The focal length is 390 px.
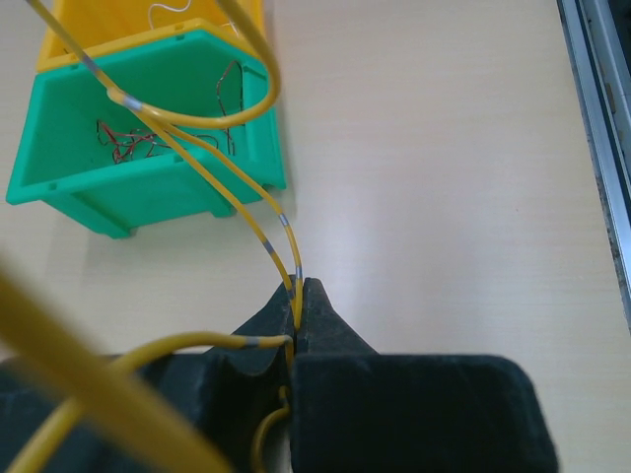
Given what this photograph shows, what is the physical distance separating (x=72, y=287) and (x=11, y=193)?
91mm

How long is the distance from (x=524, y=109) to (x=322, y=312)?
0.936 ft

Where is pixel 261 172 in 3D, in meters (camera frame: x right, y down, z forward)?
(-0.040, -0.049, 0.271)

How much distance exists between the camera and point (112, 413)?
1.20 inches

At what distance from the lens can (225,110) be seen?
1.152 ft

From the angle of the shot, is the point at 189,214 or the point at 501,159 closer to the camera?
the point at 501,159

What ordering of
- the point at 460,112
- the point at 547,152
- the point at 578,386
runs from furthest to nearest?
the point at 460,112 → the point at 547,152 → the point at 578,386

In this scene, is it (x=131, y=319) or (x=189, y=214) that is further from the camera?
(x=189, y=214)

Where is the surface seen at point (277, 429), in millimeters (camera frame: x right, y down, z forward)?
(-7, 30, 62)

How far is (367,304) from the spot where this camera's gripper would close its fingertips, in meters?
0.125

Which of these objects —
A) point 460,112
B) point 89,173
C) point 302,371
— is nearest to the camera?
point 302,371

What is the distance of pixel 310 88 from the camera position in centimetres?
35.1

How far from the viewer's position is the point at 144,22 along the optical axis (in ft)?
1.270

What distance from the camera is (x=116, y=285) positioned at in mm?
306

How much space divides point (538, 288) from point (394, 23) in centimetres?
27.5

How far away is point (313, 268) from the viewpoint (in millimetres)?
282

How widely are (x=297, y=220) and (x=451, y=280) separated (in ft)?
0.397

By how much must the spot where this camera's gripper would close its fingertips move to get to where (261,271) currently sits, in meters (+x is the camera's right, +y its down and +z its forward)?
(-0.036, 0.006, 0.139)

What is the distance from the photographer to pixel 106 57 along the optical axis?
0.974 feet

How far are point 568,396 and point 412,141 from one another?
20.4 cm

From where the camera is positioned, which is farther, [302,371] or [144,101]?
[144,101]

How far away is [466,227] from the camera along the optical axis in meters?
0.274

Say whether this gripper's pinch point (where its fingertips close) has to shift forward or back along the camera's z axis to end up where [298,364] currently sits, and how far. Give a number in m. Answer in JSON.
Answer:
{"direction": "back", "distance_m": 0.116}

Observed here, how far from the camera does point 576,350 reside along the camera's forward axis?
0.231 m

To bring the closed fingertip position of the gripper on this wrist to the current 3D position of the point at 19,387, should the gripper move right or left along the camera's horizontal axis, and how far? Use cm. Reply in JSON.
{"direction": "left", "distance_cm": 1.9}

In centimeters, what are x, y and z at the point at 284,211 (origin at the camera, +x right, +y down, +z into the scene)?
(-2.7, -2.4, 30.5)

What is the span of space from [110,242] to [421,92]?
0.293 m
